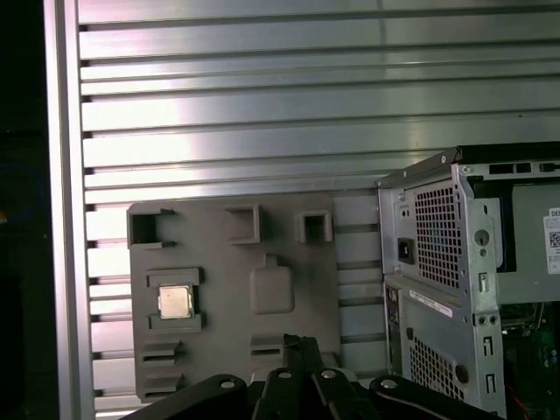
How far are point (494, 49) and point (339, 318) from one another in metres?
0.352

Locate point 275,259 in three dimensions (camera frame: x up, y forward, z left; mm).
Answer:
(-43, 328, 5)

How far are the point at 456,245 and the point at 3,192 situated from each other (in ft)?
4.820

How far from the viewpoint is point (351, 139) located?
38.3cm

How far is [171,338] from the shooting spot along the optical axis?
36.2 cm

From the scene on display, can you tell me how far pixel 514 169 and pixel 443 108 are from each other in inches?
7.83

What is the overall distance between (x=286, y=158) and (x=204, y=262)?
0.470 ft

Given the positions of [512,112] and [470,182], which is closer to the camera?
[470,182]

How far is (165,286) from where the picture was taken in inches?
13.95

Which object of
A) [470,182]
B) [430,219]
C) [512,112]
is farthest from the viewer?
[512,112]

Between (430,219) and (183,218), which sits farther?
(183,218)

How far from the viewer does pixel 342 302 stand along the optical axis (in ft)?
1.239

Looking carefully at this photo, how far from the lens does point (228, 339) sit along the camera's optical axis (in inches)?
14.39

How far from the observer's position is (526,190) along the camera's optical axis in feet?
0.729

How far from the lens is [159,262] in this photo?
0.367m

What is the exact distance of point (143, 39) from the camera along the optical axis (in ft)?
1.251

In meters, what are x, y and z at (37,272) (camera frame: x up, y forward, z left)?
(-0.205, 1.203, 0.855)

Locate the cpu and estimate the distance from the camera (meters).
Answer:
(176, 302), 0.352 meters
